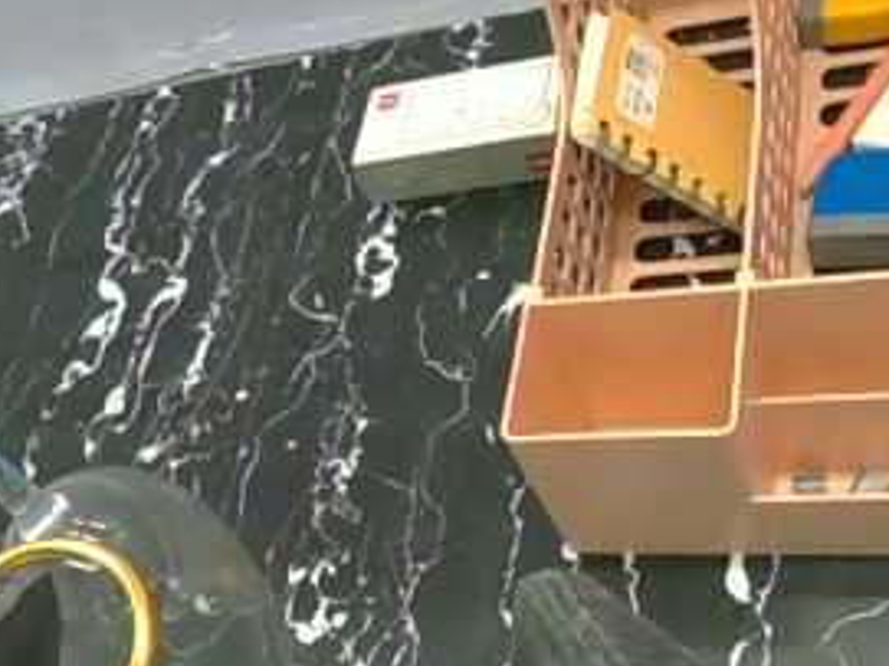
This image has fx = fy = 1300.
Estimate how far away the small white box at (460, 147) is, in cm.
69.6
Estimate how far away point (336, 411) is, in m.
0.625
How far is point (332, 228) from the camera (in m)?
0.696
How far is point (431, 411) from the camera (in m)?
0.600
